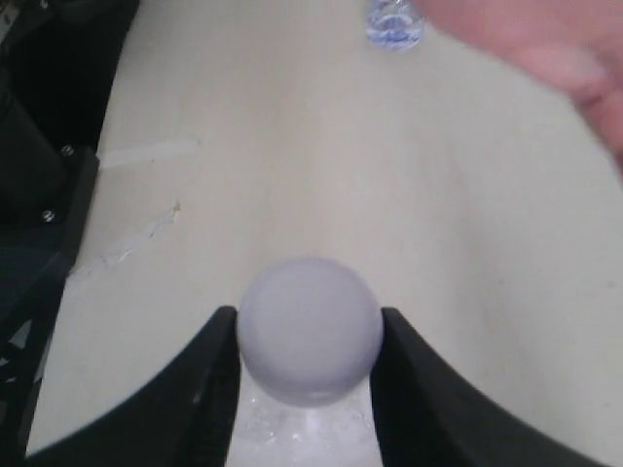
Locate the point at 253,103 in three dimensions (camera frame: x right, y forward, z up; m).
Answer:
(-0.059, 0.502, 0.116)

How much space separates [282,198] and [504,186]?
190 mm

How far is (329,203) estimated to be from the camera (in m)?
0.415

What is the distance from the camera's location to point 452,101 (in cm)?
47.6

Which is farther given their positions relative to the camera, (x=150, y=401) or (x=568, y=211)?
(x=568, y=211)

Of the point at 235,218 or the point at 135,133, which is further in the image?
the point at 135,133

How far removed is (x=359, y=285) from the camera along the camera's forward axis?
0.110 meters

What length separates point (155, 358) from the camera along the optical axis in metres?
0.346

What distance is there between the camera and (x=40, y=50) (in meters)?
0.511

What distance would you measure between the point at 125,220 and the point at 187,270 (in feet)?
0.276

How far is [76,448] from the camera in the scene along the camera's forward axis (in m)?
0.062

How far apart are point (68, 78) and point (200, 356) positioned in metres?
0.542

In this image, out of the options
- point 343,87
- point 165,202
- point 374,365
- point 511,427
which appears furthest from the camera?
point 343,87

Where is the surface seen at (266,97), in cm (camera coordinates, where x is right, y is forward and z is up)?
(-4.6, 50.5, 12.3)

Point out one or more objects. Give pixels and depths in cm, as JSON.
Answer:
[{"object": "pale-blue cap", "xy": [310, 330], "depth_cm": 10.6}]

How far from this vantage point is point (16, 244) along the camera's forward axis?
382mm

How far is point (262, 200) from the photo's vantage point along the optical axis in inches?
16.67

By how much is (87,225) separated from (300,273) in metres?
0.367
